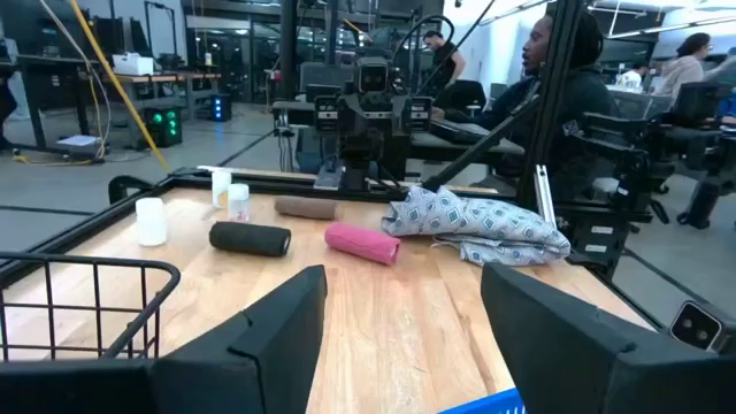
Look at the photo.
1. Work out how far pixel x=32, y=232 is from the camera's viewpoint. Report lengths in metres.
2.220 m
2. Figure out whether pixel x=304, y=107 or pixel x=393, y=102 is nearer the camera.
Pixel x=393, y=102
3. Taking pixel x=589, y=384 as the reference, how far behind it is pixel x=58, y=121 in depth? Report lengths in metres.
3.855 m
